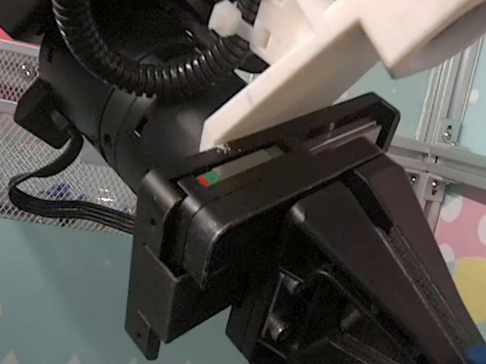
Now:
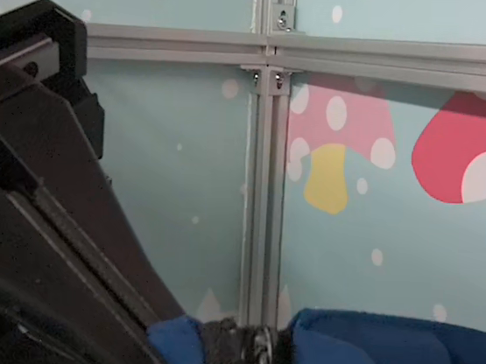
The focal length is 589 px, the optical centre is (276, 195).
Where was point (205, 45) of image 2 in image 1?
hidden
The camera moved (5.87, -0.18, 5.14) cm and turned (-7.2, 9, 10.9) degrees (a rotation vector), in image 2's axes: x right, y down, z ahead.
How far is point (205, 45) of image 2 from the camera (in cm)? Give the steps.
Same point in image 1: hidden, so can't triangulate
Depth by eye ≈ 58.8 cm
